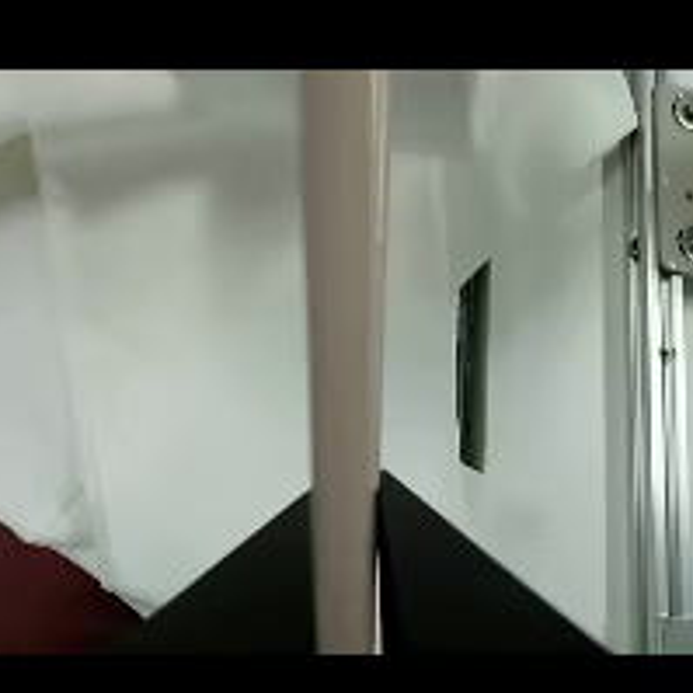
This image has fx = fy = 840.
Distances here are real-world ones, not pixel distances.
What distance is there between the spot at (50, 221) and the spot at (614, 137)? 0.252 m
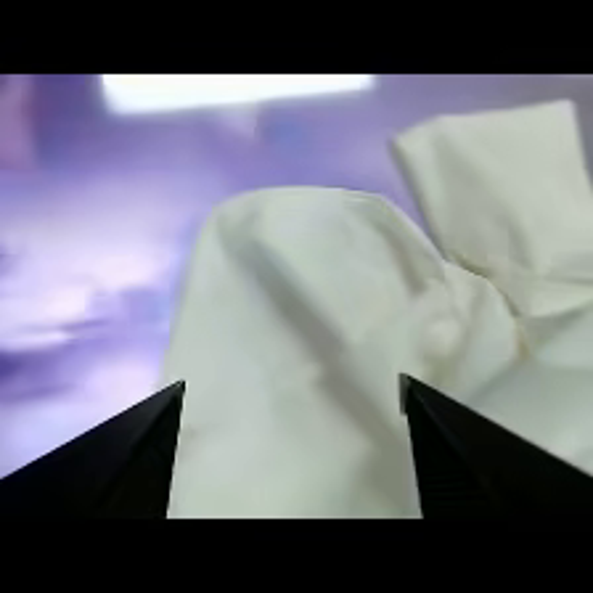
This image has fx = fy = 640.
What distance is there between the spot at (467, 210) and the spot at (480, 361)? 0.108 m
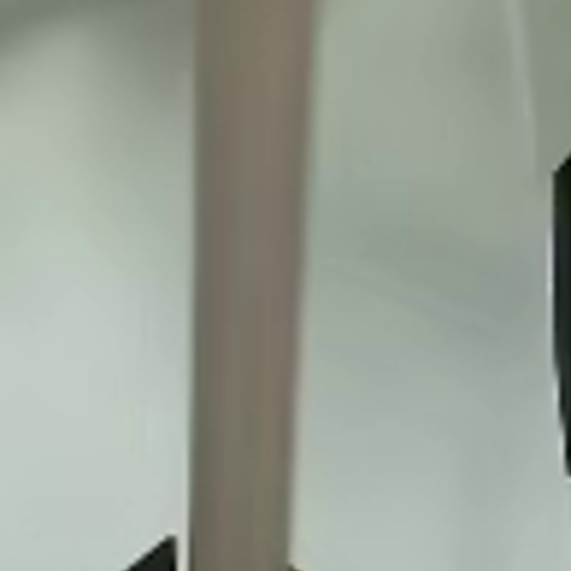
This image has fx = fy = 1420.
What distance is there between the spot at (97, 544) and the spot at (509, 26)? 0.169 m
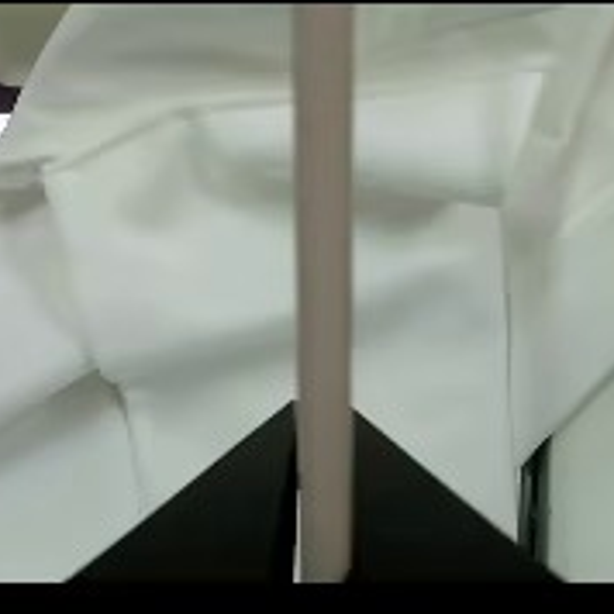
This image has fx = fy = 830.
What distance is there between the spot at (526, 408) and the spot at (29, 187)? 0.244 m
